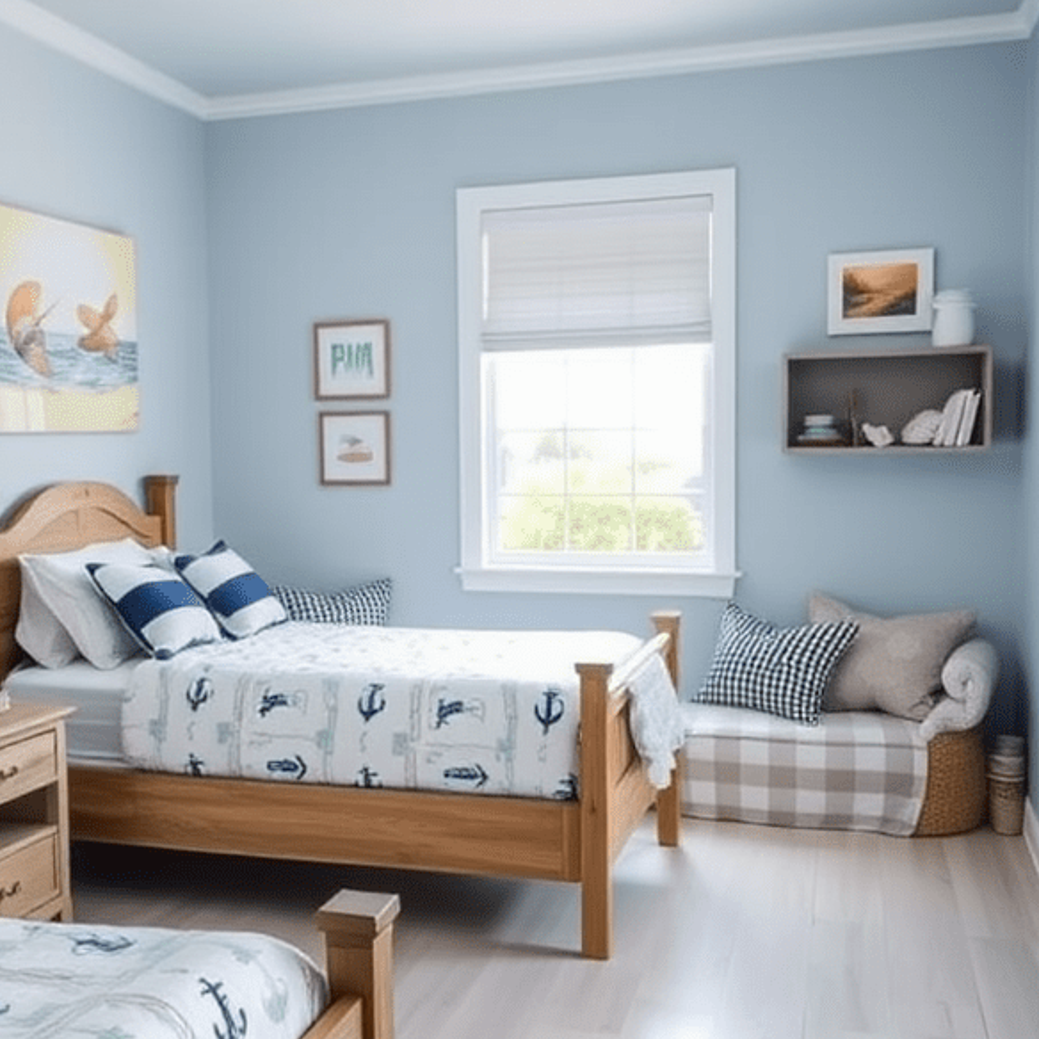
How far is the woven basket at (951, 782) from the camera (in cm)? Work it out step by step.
Opposite edges: (949, 731), (949, 836)
Actual span ≈ 33.7 cm
Apparent span = 836 − 731 = 105 px
Focal length ≈ 1450 px
Depth = focal length × actual span ÷ apparent span = 1450 × 33.7 ÷ 105 = 465.4 cm
